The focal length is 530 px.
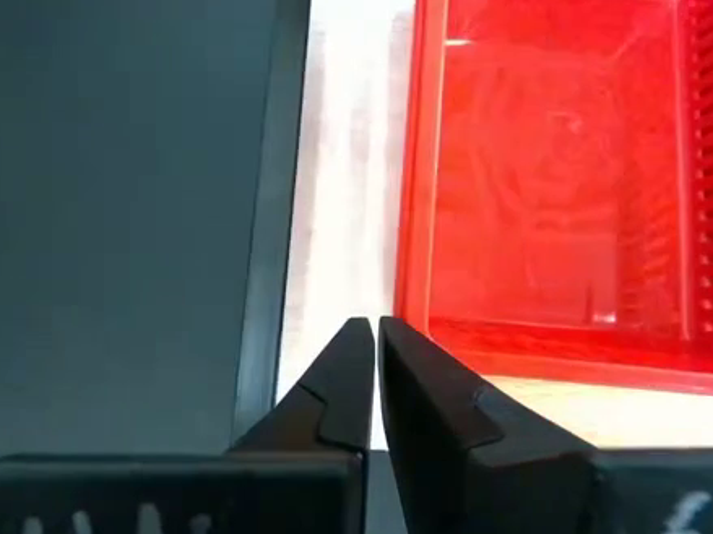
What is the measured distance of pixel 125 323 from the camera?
0.312 metres

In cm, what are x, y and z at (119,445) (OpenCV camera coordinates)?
(-13.8, 10.4, 30.0)

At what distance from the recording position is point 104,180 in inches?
12.81

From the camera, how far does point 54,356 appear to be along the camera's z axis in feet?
1.001

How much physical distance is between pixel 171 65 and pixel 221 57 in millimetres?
34

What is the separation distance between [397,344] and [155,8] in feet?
1.151

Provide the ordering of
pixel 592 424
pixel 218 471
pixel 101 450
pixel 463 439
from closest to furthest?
1. pixel 218 471
2. pixel 463 439
3. pixel 592 424
4. pixel 101 450

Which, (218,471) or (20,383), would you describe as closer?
(218,471)

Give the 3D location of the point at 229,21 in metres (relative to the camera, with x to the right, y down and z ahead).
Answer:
(-0.087, -0.167, 0.352)

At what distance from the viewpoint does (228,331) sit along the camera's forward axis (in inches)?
12.50

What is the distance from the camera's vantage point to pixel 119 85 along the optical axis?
337 mm

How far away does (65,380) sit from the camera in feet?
0.995

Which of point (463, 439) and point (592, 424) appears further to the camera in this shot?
point (592, 424)

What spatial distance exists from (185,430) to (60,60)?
0.829ft

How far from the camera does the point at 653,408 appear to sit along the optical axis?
182 millimetres

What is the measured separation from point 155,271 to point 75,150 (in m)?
0.096

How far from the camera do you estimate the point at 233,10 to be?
35.4 centimetres

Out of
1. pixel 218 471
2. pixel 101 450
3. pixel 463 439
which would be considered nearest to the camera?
pixel 218 471

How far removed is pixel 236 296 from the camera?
32.2 centimetres

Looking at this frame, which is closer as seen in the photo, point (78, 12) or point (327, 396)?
point (327, 396)

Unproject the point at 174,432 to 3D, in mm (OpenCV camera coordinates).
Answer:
(-107, 97, 305)

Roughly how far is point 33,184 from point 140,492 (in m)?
0.350

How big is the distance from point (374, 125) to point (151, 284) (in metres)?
0.195
